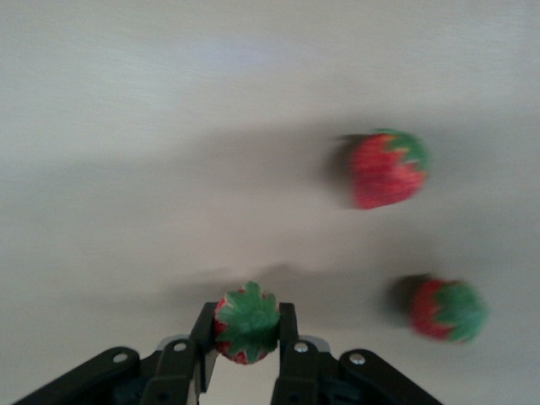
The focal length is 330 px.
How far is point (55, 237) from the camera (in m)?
0.171
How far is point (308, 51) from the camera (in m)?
0.146
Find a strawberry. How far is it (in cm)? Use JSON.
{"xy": [246, 315], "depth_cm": 13.6}
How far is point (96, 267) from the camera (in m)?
0.175
